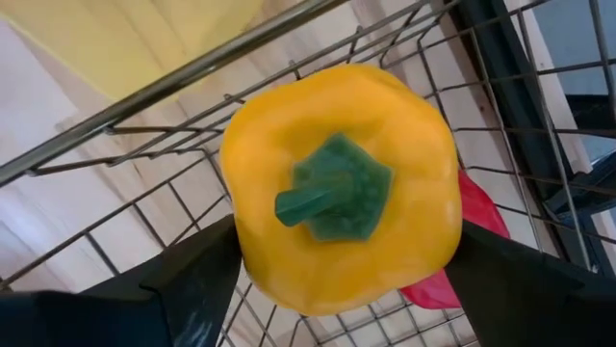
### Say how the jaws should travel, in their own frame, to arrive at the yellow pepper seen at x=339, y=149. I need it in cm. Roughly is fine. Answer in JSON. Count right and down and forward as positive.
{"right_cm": 0, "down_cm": -3, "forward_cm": -2}

